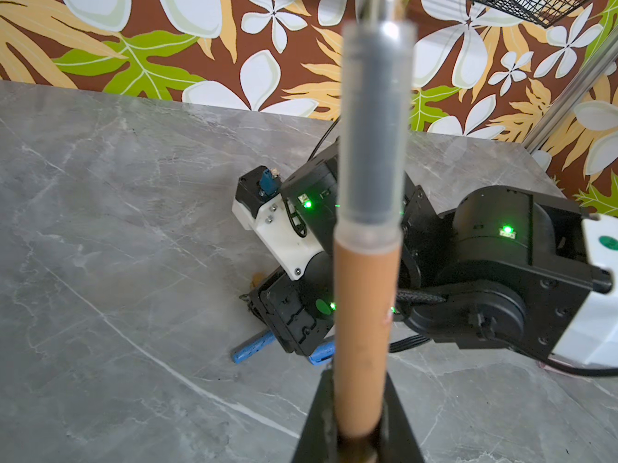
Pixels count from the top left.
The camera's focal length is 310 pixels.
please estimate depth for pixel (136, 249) 37.6 centimetres.
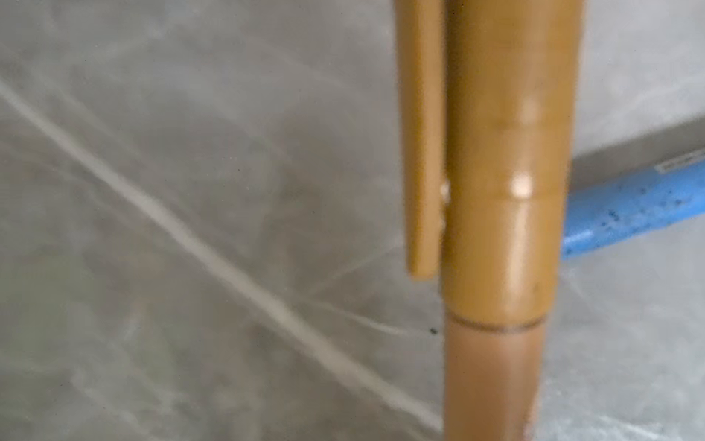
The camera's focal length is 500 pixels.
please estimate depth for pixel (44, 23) 9.7 centimetres.
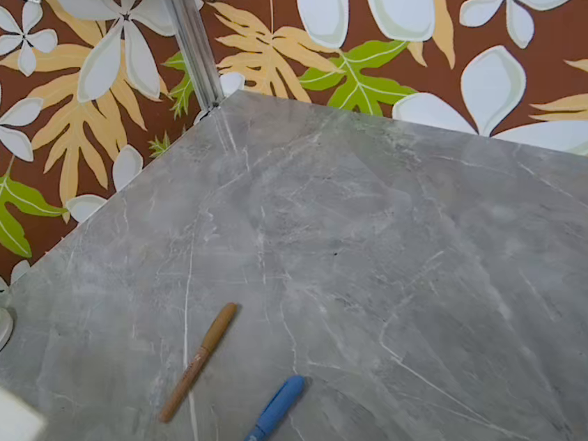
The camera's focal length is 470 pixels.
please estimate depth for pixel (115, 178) 80.0 centimetres.
